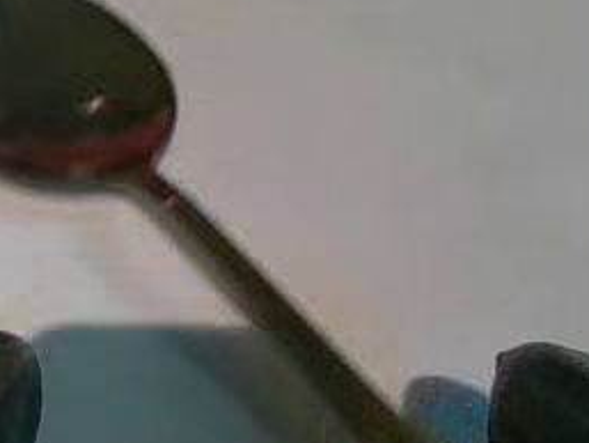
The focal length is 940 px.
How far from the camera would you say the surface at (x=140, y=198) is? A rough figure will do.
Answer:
163 millimeters.
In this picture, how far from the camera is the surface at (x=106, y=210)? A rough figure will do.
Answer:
161 millimeters.
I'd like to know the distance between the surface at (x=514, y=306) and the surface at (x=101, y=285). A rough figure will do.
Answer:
65 millimeters.
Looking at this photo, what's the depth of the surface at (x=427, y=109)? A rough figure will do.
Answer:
180 millimeters.
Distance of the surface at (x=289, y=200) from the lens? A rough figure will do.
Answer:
163 millimeters.
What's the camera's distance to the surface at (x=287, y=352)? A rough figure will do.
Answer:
140 millimeters.
